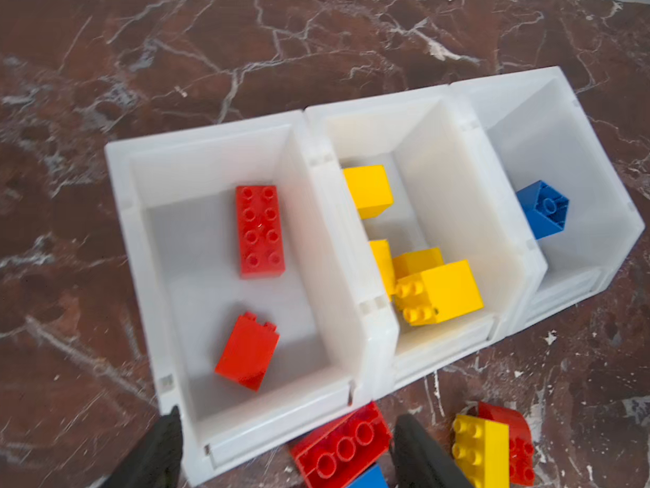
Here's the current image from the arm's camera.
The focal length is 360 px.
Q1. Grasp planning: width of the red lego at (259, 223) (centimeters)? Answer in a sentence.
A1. The breadth of the red lego at (259, 223) is about 3.1 cm.

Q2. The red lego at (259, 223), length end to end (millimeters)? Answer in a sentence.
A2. The longest measurement of the red lego at (259, 223) is around 65 mm.

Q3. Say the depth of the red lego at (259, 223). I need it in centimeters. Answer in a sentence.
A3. The red lego at (259, 223) appears at a camera distance of 26.4 cm.

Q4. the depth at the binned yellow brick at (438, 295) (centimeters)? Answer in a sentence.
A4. The range from the camera to the binned yellow brick at (438, 295) is 23.0 cm.

